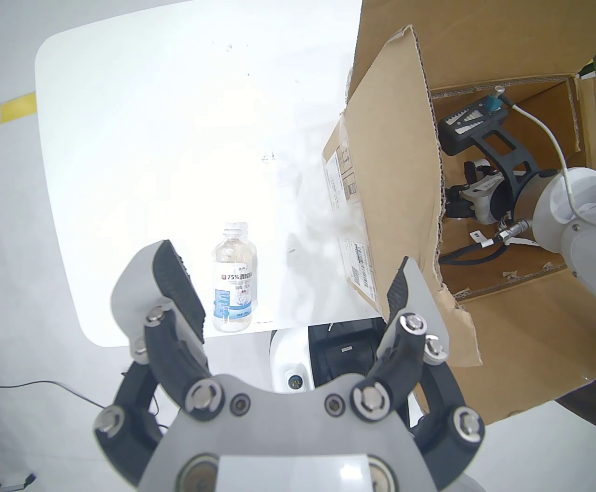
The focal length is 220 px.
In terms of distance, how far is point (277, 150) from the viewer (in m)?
0.38

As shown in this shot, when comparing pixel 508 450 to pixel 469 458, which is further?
pixel 508 450

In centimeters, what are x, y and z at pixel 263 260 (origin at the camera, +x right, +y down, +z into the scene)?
(-4.8, 2.2, 40.8)

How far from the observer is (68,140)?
360 mm

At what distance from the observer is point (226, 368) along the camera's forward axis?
1.07 metres

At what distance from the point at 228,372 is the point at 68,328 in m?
0.82

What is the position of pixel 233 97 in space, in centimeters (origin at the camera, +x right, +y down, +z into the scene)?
(-9.7, -25.5, 36.6)

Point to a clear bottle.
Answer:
(234, 279)

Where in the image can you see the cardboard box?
(396,154)

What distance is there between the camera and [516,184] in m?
0.21

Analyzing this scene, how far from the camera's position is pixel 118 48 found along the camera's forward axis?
13.54 inches

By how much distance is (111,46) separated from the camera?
0.34 meters

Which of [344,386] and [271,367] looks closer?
[344,386]

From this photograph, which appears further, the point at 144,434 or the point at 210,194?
the point at 210,194

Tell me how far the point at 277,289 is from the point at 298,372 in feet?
1.47

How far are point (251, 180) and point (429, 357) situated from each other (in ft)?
1.20

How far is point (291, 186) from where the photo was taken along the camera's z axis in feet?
1.28

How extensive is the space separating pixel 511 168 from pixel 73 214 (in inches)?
25.14

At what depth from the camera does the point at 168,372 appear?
0.07m
